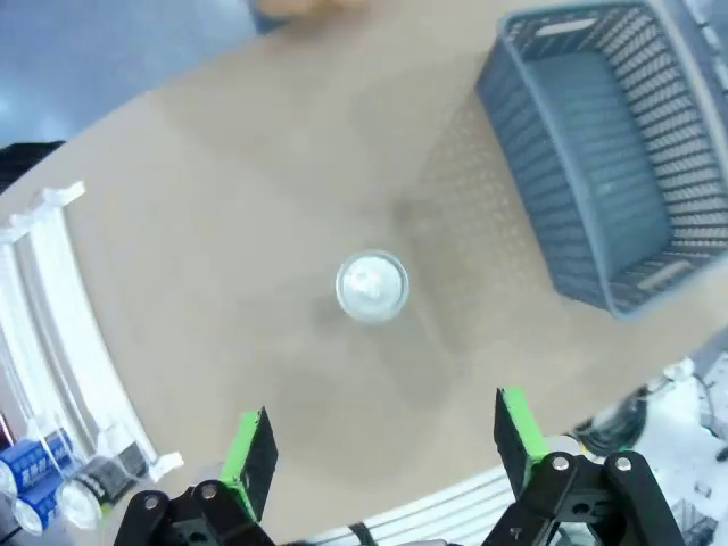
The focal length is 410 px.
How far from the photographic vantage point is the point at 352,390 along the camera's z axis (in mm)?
443

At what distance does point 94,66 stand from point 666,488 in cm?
210.3

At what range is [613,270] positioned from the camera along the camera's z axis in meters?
0.44

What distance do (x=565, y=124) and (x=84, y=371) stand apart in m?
0.66

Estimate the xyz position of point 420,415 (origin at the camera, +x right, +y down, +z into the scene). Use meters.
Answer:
(0.063, 0.154, 0.447)

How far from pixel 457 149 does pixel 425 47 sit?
12.9cm

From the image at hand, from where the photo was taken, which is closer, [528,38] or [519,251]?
[528,38]

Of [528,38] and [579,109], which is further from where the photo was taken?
[579,109]

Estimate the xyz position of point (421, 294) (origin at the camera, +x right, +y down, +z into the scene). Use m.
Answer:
(0.061, 0.016, 0.439)

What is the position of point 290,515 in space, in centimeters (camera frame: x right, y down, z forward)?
(-9.1, 29.3, 44.9)

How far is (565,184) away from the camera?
32.1 cm

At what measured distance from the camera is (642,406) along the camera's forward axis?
0.57 metres

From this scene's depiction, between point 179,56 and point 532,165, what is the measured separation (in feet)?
4.56

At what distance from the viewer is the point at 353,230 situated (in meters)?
0.43

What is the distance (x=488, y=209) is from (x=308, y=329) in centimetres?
23.5

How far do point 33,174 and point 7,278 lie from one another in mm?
148

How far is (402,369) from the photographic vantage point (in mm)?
443

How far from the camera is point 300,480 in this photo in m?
0.45

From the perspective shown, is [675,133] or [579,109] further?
[579,109]

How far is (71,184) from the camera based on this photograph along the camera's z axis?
1.384 feet

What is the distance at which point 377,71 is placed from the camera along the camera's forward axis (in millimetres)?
423
